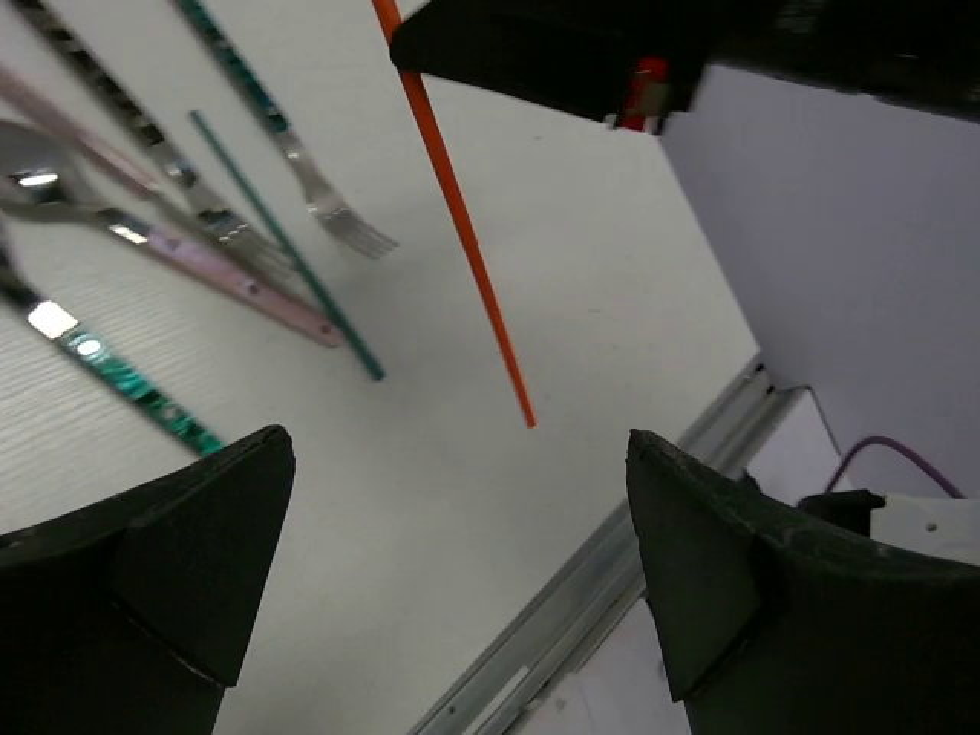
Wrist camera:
<question>Does the teal-green chopstick at pixel (331, 307) lie on the left-hand or right-hand side of the gripper?</question>
<answer>Hmm, left.</answer>
<question>What is the distance between the camera and the teal-green chopstick at pixel (331, 307)?</question>
<answer>36.6 centimeters or so.</answer>
<question>Horizontal alignment with the orange-red chopstick at pixel (417, 100) requires moving which way, left or right?</question>
<answer>I'd say left.</answer>
<question>By how much should the gripper move forward to bring its tips level with the orange-red chopstick at pixel (417, 100)?</question>
<answer>The orange-red chopstick at pixel (417, 100) is 13.5 centimeters ahead.</answer>
